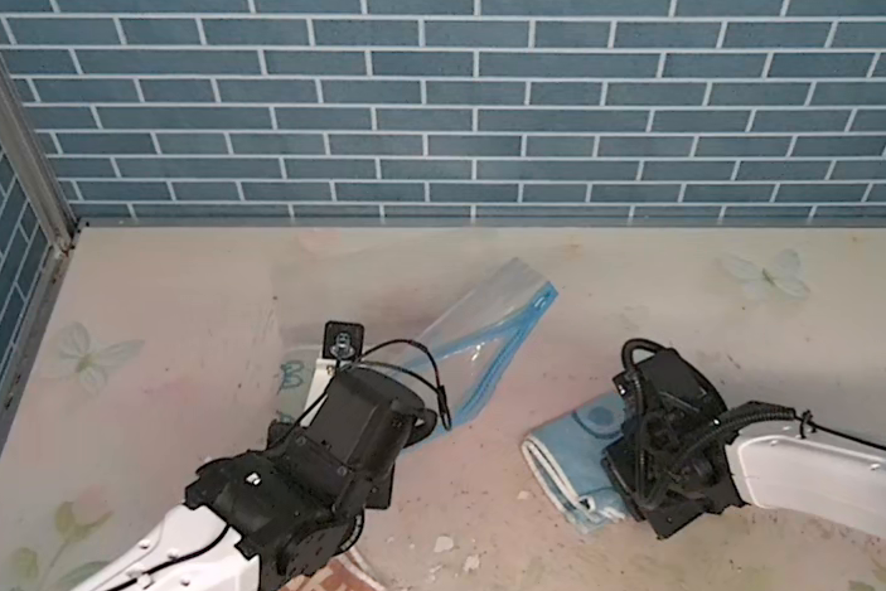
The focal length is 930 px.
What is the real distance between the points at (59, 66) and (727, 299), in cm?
85.3
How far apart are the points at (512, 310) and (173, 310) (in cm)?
51.3
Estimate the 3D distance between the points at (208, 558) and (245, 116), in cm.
72.8
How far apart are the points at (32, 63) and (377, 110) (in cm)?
40.2
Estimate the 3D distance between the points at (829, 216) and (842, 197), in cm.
3.7
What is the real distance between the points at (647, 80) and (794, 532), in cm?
53.7
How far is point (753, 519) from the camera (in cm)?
96.5
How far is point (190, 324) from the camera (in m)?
1.126
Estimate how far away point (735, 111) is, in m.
1.133
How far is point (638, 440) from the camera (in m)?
0.893
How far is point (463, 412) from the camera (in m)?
0.836
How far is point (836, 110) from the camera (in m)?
1.135
